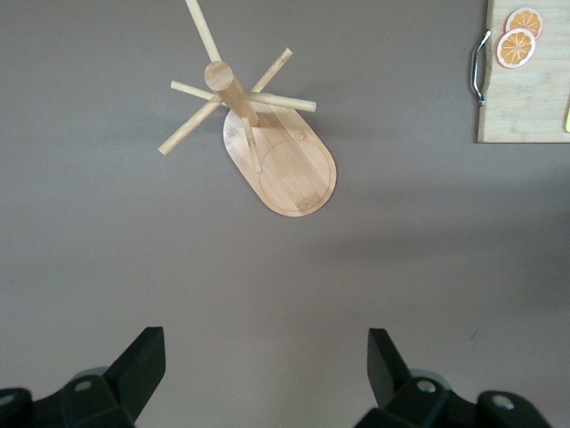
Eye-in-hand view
- camera range to the spot at pixel (420, 280): 61.8 centimeters.
- depth of the rack at (285, 160): 57.4 centimeters.
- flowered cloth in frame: No.
